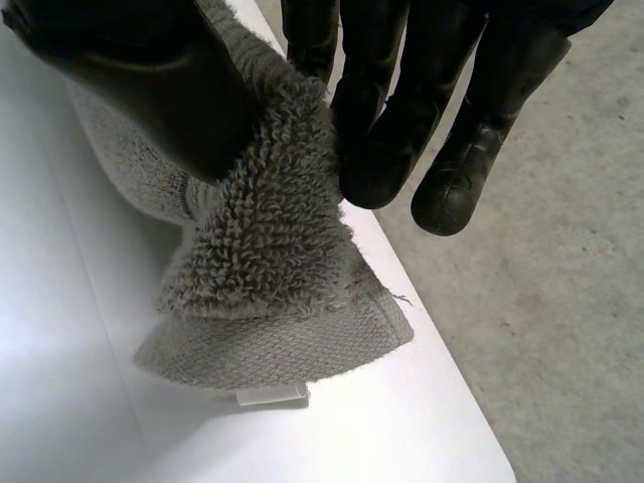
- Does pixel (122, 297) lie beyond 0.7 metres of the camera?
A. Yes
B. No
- B
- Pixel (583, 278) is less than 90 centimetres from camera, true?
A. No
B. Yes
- B
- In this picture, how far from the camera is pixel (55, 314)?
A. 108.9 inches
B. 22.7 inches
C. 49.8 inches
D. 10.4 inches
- D
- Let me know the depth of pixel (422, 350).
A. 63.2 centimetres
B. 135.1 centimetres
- A
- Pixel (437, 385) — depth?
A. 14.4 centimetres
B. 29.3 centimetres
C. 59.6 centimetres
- C
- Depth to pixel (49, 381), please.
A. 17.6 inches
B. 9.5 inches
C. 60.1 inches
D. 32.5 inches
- B
